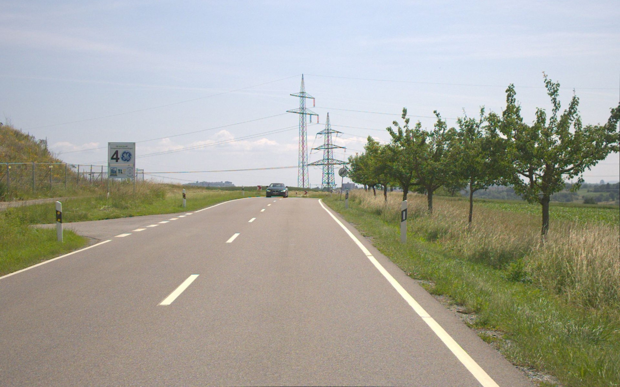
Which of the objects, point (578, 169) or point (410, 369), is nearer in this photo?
point (410, 369)

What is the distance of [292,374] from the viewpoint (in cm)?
862

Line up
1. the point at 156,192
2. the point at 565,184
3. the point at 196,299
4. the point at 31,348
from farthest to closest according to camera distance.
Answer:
the point at 156,192
the point at 565,184
the point at 196,299
the point at 31,348

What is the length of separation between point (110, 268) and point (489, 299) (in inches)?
292

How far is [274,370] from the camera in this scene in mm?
8786

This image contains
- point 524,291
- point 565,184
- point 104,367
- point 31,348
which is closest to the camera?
point 104,367

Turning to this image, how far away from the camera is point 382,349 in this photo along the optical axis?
9.95 m

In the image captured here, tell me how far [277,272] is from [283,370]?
9136mm

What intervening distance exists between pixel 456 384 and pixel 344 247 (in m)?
15.8

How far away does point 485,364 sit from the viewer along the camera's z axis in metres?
9.28

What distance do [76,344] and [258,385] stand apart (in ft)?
8.81

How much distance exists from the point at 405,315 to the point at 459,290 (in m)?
2.85

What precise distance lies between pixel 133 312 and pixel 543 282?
24.5ft

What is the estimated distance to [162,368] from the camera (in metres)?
8.85

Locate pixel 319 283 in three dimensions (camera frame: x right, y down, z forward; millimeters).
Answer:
(171, 1366, 16090)

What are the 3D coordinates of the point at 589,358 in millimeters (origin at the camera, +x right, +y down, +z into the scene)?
(2317, 1379, 9110)

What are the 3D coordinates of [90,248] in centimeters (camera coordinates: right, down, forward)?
(-479, 130, 2442)

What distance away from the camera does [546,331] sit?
10.9 m

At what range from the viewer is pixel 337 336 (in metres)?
10.7

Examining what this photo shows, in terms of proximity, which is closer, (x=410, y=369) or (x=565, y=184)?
(x=410, y=369)

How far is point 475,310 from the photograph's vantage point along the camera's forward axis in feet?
43.2

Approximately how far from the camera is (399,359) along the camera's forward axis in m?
9.45

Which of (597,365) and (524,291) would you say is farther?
(524,291)
